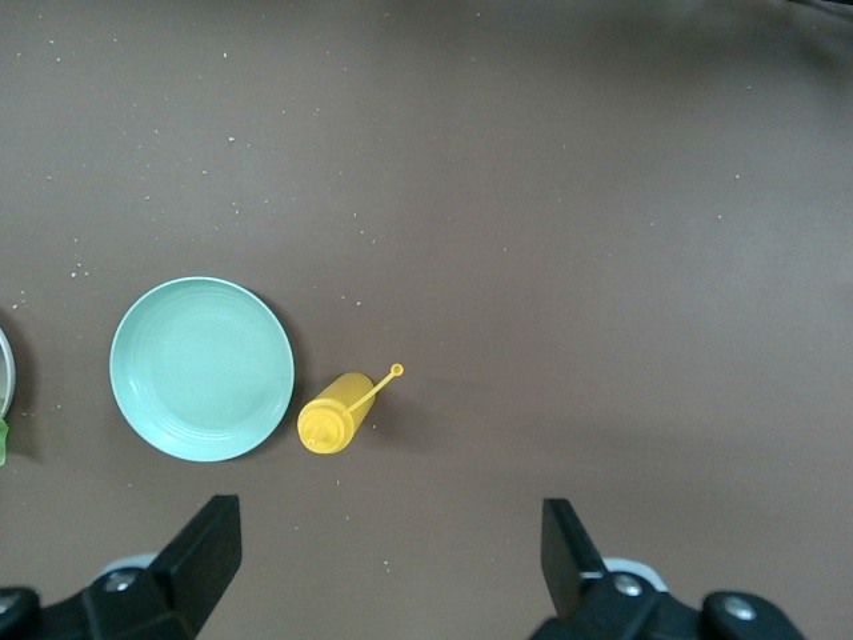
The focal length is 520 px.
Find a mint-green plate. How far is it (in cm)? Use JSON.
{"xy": [200, 356], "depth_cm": 56.5}
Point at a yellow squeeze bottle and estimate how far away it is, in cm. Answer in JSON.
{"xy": [329, 420], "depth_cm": 41.8}
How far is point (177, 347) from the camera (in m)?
0.564
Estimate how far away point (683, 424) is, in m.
0.566
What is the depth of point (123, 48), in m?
0.547
